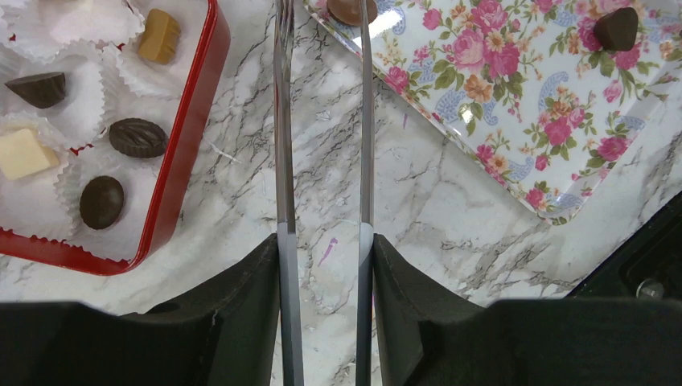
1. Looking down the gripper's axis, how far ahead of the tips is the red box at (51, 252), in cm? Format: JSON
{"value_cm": 2.6}
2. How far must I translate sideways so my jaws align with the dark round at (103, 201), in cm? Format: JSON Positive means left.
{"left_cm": 15.3}
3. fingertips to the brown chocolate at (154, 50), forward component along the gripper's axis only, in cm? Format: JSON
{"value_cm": 13.5}
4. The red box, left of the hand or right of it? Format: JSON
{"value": "left"}
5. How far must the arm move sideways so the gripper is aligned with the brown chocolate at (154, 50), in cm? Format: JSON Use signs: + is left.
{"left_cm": 11.4}
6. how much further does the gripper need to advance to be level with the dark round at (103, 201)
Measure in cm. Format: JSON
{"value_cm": 6.6}
